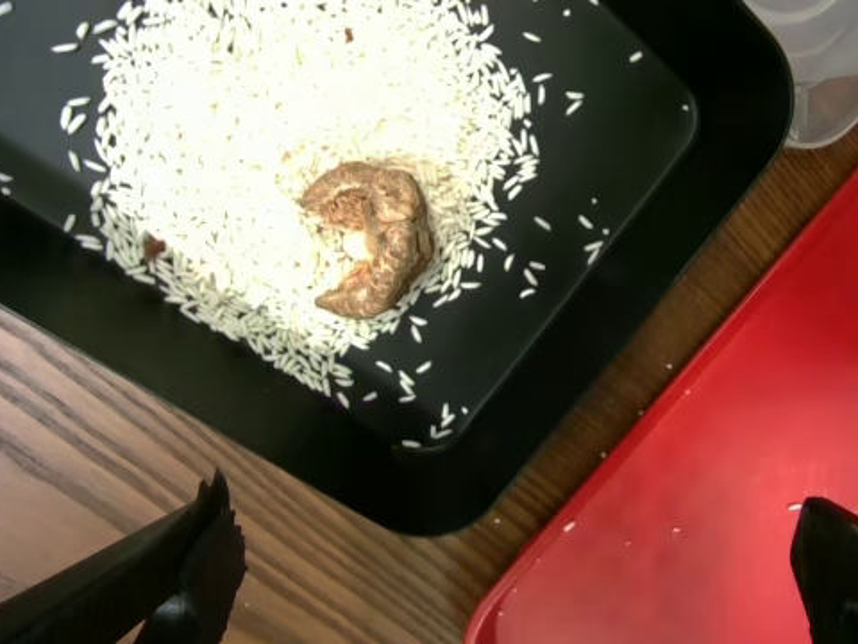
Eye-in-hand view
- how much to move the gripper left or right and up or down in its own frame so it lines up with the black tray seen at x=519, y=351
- Go 0.1 centimeters right and 3.2 centimeters down.
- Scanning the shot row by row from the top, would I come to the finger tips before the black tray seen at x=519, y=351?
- No.
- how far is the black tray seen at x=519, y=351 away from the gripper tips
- The black tray seen at x=519, y=351 is 12.4 centimeters away.
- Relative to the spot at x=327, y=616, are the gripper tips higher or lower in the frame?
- The gripper tips are higher in the frame.
